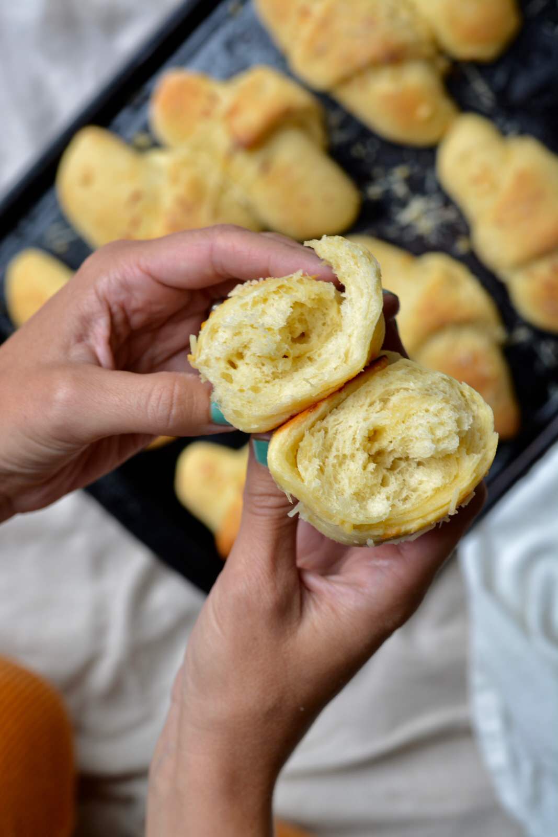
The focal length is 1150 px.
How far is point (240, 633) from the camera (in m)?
0.399
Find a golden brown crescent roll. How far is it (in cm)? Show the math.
Location: (385, 453)
Edge pixels: (281, 488), (492, 416)
Size in pixels = sqrt((492 - 281)^2 + (488 - 416)^2) = 223 px
True size ≈ 7.0 cm
Distance = focal length * true size / size in pixels = 1150 * 7.0 / 223 = 36.1 cm
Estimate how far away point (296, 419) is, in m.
0.356
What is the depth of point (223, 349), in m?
0.357
